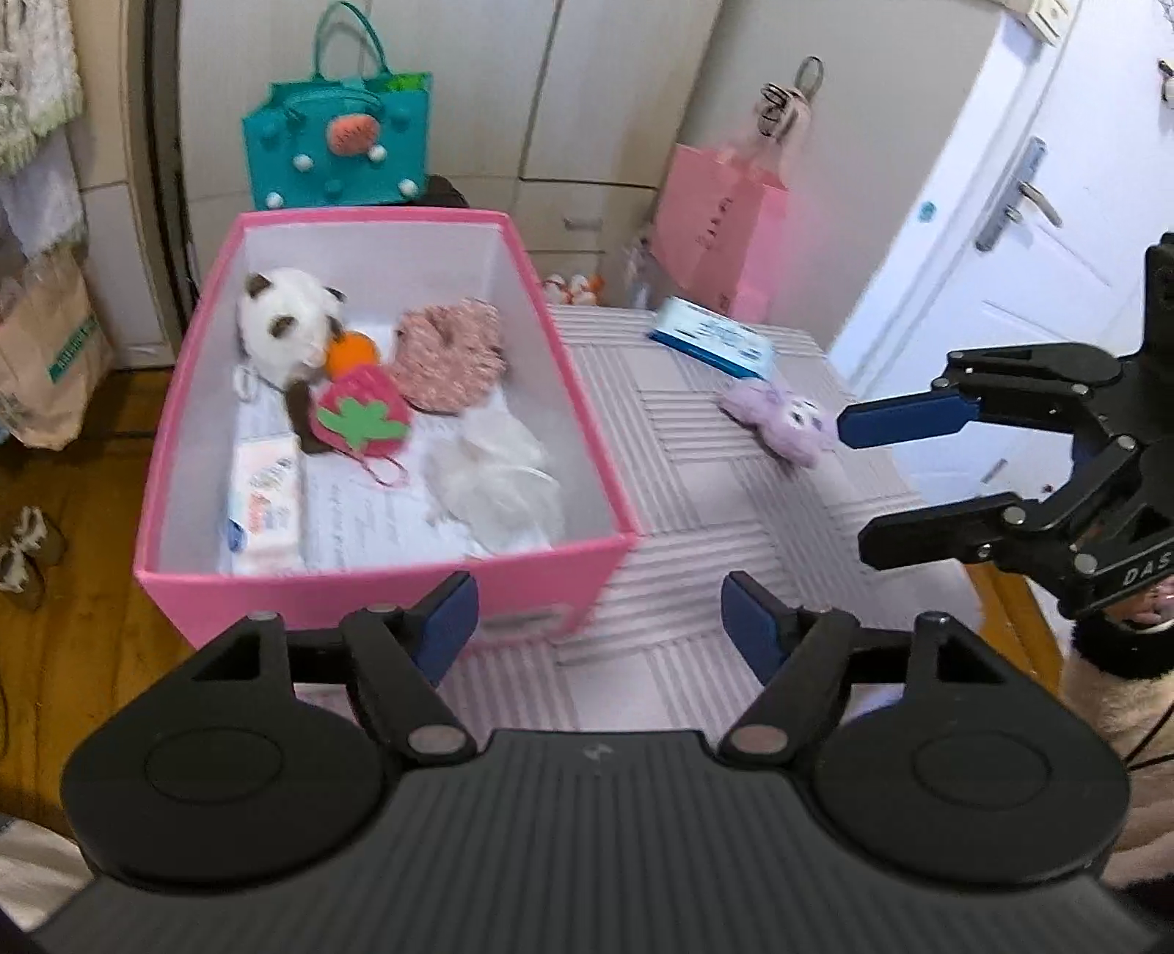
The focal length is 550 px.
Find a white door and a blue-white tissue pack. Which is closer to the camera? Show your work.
White door: pixel (1013, 243), depth ≈ 67.3 cm
Blue-white tissue pack: pixel (712, 342), depth ≈ 51.2 cm
Depths: 51.2 < 67.3
Answer: blue-white tissue pack
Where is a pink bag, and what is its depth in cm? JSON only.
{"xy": [716, 228], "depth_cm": 92.4}
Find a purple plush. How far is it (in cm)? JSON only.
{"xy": [782, 426], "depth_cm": 43.5}
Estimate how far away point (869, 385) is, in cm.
89.0
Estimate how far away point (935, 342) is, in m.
0.83
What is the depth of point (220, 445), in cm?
27.3
